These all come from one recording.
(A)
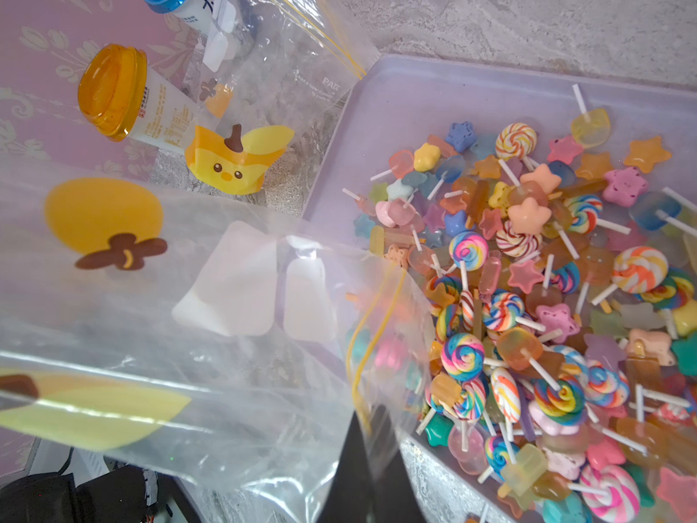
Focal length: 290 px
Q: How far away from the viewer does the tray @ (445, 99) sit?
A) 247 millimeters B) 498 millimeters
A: A) 247 millimeters
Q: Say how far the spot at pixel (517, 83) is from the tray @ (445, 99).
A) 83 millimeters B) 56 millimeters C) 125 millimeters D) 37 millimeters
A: B) 56 millimeters
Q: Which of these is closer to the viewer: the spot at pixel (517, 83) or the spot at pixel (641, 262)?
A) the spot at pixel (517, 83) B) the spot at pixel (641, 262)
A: B) the spot at pixel (641, 262)
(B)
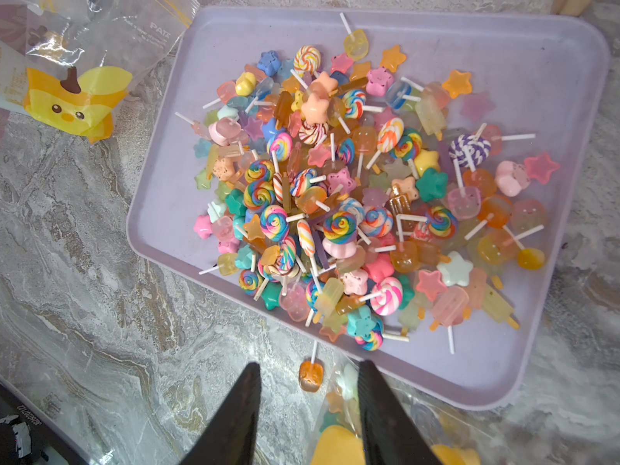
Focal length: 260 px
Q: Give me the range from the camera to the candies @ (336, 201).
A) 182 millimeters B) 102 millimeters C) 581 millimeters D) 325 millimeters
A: A) 182 millimeters
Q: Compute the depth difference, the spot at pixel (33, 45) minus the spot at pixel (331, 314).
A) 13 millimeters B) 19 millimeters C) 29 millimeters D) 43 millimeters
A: D) 43 millimeters
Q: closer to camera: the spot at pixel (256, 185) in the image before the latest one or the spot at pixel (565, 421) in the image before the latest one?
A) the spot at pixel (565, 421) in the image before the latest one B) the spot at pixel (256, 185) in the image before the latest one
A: A) the spot at pixel (565, 421) in the image before the latest one
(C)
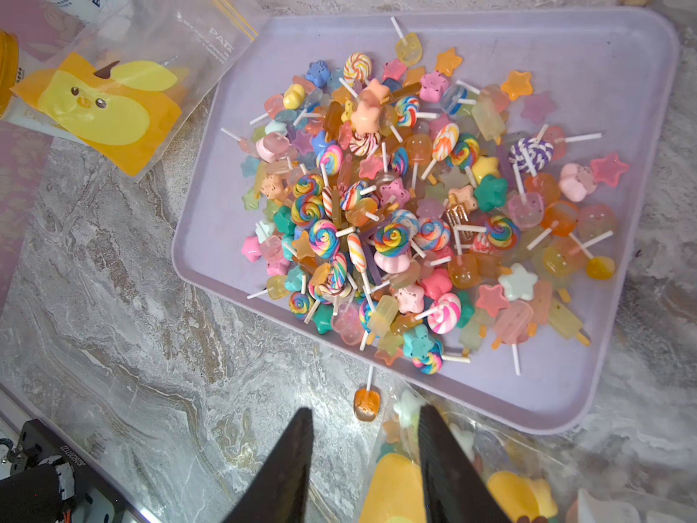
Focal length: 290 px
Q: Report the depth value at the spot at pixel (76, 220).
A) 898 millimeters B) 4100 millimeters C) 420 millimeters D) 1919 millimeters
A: C) 420 millimeters
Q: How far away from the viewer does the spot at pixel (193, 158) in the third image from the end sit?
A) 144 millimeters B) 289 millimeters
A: B) 289 millimeters
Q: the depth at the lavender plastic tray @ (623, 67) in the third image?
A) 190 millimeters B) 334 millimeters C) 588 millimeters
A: A) 190 millimeters
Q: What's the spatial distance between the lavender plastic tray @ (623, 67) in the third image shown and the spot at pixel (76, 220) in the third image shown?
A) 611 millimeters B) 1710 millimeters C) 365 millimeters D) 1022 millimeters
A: A) 611 millimeters
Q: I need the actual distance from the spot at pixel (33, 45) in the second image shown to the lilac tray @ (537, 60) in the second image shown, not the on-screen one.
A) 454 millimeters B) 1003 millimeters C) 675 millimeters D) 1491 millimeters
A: A) 454 millimeters
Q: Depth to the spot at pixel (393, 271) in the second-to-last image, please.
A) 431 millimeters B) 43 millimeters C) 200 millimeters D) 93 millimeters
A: C) 200 millimeters
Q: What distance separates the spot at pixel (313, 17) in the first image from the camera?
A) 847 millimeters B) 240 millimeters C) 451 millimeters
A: B) 240 millimeters
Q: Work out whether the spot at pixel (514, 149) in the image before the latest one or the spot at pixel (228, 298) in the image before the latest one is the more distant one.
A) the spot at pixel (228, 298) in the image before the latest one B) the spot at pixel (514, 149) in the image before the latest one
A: A) the spot at pixel (228, 298) in the image before the latest one
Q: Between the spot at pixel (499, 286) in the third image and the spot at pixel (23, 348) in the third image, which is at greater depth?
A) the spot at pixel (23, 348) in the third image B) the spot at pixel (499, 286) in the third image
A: A) the spot at pixel (23, 348) in the third image
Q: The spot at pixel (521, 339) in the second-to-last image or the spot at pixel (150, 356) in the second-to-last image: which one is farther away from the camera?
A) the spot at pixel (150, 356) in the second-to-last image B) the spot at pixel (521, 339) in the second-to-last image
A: A) the spot at pixel (150, 356) in the second-to-last image
